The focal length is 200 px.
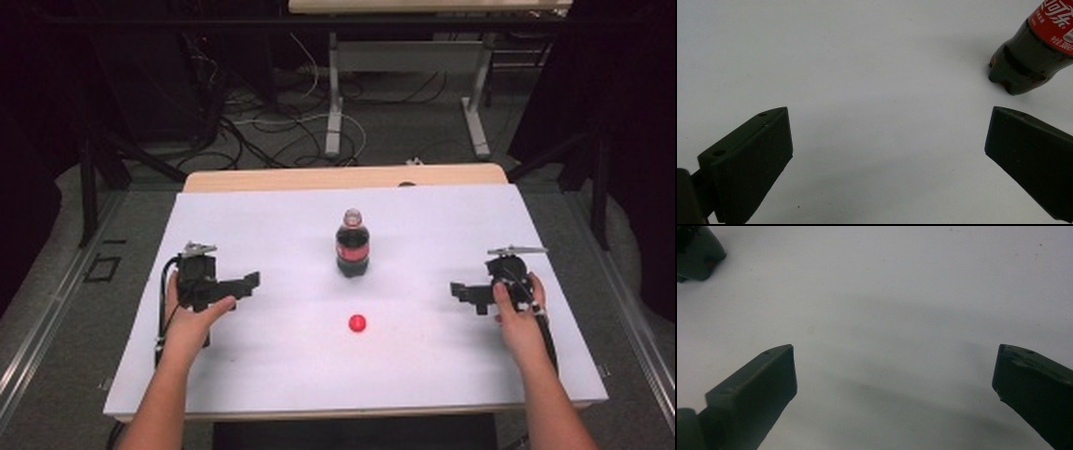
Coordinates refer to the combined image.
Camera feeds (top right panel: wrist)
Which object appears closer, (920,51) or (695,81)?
(695,81)

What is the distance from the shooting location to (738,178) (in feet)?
0.198

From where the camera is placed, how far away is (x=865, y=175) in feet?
0.486

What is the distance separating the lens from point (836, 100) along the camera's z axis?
174mm

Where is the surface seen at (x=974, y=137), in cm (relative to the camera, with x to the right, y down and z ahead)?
(9.3, 2.4, 18.9)

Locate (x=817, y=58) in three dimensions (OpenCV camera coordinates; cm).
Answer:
(-5.5, -5.1, 19.2)

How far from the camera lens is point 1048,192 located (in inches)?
2.70

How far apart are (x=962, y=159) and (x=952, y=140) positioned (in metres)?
0.019

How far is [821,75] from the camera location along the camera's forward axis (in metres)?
0.183

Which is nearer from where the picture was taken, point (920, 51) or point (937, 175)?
point (937, 175)

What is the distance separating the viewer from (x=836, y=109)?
17.0 cm

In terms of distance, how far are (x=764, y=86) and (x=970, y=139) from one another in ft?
0.608

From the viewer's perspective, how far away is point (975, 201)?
0.158 meters

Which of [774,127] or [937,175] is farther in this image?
[937,175]

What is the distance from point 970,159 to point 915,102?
6.9cm

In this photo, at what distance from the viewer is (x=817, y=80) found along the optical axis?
0.180 m

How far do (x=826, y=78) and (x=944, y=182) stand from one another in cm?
13.4

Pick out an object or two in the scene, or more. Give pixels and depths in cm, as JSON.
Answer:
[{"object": "upright cola bottle", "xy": [1034, 49], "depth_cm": 19.0}]
